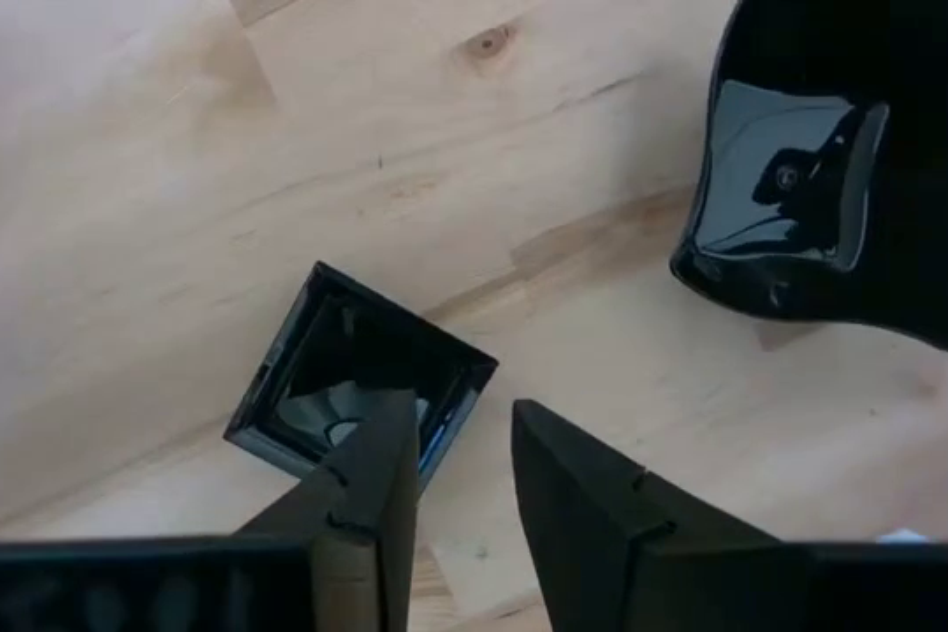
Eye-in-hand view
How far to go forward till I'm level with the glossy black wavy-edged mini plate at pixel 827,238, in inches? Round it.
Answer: The approach-axis offset between the TCP and the glossy black wavy-edged mini plate at pixel 827,238 is 3 in.
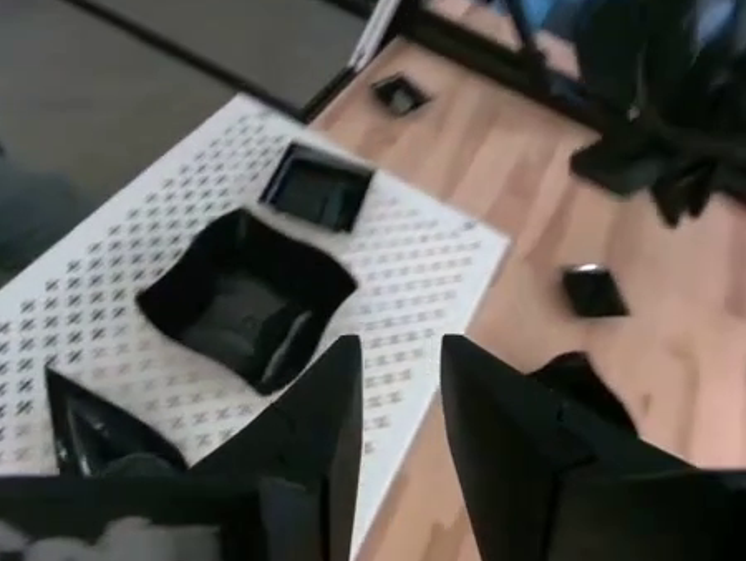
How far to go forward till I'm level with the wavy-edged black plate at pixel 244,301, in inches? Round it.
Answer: The approach-axis offset between the TCP and the wavy-edged black plate at pixel 244,301 is 7 in.
